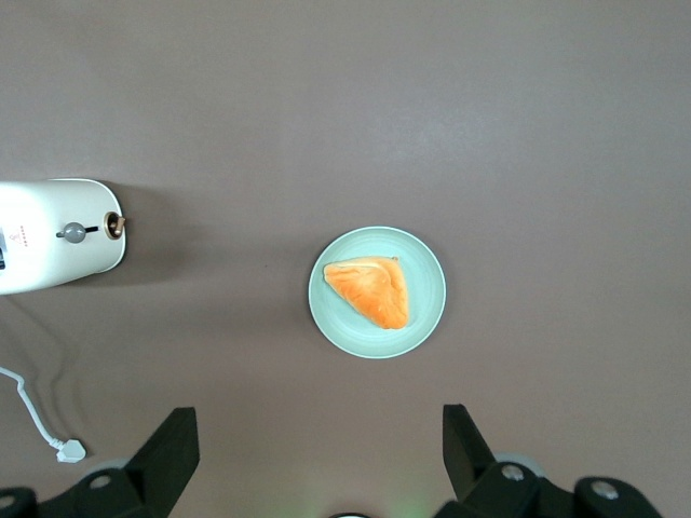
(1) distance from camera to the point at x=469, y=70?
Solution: 22.4 inches
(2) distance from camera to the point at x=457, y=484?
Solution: 4.6 inches
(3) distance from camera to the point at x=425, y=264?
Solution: 23.9 inches
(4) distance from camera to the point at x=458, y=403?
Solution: 25.9 inches
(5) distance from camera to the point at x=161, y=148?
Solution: 23.4 inches
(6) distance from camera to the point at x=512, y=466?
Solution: 3.7 inches
